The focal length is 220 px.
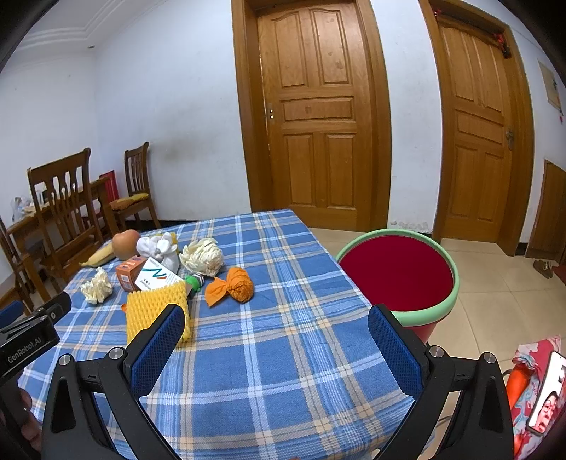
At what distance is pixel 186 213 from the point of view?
5.999ft

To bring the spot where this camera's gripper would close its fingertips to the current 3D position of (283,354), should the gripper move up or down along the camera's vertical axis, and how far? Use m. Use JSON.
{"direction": "down", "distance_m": 0.074}

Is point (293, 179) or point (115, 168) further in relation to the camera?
point (115, 168)

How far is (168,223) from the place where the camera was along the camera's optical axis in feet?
6.388

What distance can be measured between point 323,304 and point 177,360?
18.1 centimetres

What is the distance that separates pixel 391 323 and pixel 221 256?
272 millimetres

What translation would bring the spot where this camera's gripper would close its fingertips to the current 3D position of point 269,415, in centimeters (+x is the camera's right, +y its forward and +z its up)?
(-0.8, 0.8, -10.6)

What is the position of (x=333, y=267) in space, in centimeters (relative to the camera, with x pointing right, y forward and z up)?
(8.3, 32.3, -3.9)

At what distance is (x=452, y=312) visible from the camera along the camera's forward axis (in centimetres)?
77.4

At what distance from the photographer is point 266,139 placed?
5.005ft

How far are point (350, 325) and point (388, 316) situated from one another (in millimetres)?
146

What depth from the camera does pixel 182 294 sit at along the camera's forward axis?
0.232m

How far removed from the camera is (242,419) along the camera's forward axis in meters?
0.134

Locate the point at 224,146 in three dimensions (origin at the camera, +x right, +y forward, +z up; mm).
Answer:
(-384, 1434, 687)

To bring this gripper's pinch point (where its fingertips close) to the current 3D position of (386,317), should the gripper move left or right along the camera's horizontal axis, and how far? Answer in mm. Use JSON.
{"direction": "right", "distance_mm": 49}

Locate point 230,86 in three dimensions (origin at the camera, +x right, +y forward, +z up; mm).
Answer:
(-326, 1199, 1066)

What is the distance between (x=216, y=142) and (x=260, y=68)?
2.245 feet

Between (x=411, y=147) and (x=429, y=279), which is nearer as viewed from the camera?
(x=429, y=279)

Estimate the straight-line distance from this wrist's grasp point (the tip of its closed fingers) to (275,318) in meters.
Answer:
0.125

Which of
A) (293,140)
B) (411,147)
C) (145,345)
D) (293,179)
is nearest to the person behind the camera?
(145,345)

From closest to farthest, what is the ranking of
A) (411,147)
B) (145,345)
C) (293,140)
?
(145,345), (411,147), (293,140)

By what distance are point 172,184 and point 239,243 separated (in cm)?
163.6

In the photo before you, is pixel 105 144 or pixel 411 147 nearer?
pixel 411 147

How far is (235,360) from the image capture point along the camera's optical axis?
0.192 meters

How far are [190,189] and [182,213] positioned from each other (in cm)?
27.4

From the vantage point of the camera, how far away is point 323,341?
0.205 meters

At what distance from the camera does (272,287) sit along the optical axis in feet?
0.964
